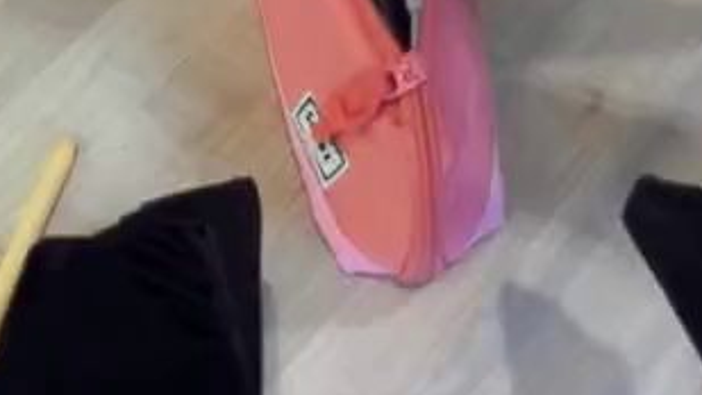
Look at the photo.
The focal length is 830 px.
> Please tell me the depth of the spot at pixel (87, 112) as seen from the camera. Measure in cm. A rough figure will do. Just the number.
38
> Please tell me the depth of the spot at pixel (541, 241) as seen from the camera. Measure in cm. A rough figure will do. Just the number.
38
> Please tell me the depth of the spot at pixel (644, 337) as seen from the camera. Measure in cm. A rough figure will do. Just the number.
37
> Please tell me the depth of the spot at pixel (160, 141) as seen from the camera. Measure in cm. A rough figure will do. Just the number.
38
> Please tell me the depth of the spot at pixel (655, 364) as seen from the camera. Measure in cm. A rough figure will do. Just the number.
37
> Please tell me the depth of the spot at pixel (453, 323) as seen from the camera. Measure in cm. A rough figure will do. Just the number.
36
